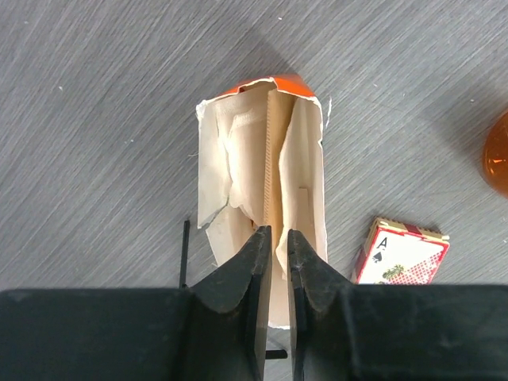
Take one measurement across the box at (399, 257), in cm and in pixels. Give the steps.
Actual size ≈ 7.0 cm
Edge pixels: (361, 247), (437, 268)
Size in pixels = √((437 - 361)² + (268 - 247)²) = 79 px
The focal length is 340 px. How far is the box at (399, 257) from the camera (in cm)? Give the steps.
Distance = focal length · actual size / size in pixels = 340 · 7.0 / 79 = 30.1 cm
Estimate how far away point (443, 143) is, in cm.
28.7
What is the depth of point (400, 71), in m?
0.269
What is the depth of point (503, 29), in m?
0.253
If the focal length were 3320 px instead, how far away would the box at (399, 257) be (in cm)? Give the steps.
Distance = focal length · actual size / size in pixels = 3320 · 7.0 / 79 = 294.2 cm
